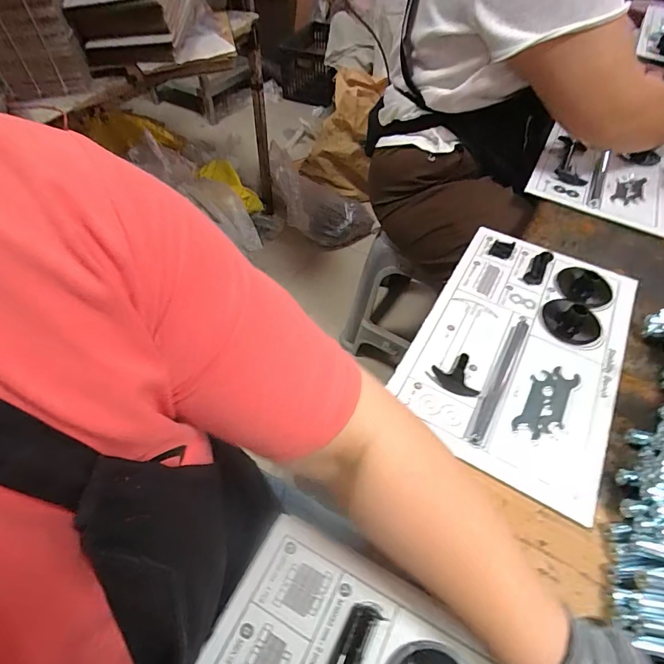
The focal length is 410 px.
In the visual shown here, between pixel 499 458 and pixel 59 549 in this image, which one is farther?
pixel 499 458

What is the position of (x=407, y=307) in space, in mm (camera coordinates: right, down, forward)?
(290, -93, 1555)

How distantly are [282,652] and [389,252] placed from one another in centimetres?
89.7

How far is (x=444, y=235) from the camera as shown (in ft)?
2.608

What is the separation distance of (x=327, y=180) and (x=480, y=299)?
1.609 meters

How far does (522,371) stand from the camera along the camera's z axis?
1.554 feet

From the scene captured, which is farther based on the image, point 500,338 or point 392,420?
point 500,338

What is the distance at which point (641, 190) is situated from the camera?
730mm

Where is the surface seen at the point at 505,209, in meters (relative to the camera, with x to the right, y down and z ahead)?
(0.319, -0.226, 0.746)

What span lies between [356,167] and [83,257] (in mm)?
1808

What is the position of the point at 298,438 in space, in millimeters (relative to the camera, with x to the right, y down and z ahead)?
(-19, 60, 228)

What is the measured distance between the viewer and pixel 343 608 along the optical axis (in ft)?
1.051

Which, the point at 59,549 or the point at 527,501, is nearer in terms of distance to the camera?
the point at 59,549

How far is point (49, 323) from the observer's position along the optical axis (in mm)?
146

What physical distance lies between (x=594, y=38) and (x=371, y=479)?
69.8cm

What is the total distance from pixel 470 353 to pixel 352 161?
1.510 meters

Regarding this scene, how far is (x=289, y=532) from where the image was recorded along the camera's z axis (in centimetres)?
34.9

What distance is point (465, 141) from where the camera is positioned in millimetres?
793

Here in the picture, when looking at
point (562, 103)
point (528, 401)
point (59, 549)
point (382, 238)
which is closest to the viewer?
point (59, 549)

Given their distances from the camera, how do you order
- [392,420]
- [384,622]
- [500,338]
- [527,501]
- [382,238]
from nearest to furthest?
1. [392,420]
2. [384,622]
3. [527,501]
4. [500,338]
5. [382,238]

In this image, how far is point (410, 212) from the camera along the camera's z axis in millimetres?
839

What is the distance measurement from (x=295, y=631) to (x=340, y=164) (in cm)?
182.8

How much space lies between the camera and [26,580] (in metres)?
0.152
